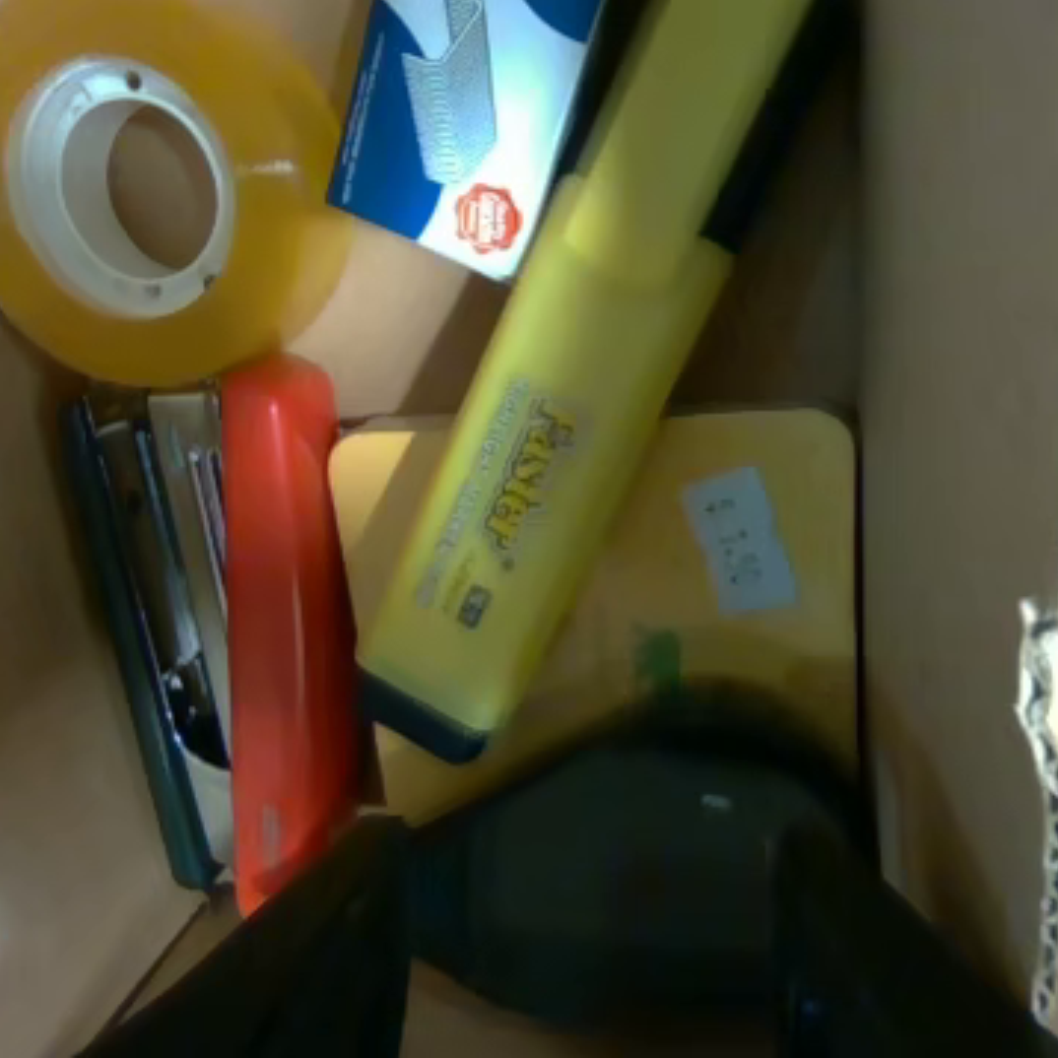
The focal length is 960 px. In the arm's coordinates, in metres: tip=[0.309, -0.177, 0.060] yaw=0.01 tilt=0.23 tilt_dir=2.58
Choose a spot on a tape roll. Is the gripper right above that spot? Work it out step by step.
Tape roll: pixel (87, 63)
Spot straight below the gripper: (645, 638)
Error right in the picture ≈ -0.079 m
Error up in the picture ≈ 0.080 m
Picture right, in the arm's axes = (cos(yaw), sin(yaw)) = (cos(0.01), sin(0.01)) = (1.000, 0.010)
Picture up, in the arm's axes = (-sin(yaw), cos(yaw)) = (-0.010, 1.000)
Move = error right × picture right + error up × picture up = -0.079 × (1.000, 0.010) + 0.080 × (-0.010, 1.000) = (-0.080, 0.079) m
Target = tip + move = (0.309, -0.177) + (-0.080, 0.079) = (0.229, -0.098) m
Distance to move = √((-0.080)² + 0.079²) = 0.112 m
Lined up (within 0.02 m)? 0.112 ≥ 0.02, so no
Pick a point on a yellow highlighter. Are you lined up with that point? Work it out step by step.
Yellow highlighter: pixel (625, 273)
Spot straight below the gripper: (645, 638)
Error right in the picture ≈ -0.003 m
Error up in the picture ≈ 0.053 m
Picture right, in the arm's axes = (cos(yaw), sin(yaw)) = (cos(0.01), sin(0.01)) = (1.000, 0.010)
Picture up, in the arm's axes = (-sin(yaw), cos(yaw)) = (-0.010, 1.000)
Move = error right × picture right + error up × picture up = -0.003 × (1.000, 0.010) + 0.053 × (-0.010, 1.000) = (-0.004, 0.053) m
Target = tip + move = (0.309, -0.177) + (-0.004, 0.053) = (0.305, -0.124) m
Distance to move = √((-0.004)² + 0.053²) = 0.053 m
Lined up (within 0.02 m)? 0.053 ≥ 0.02, so no
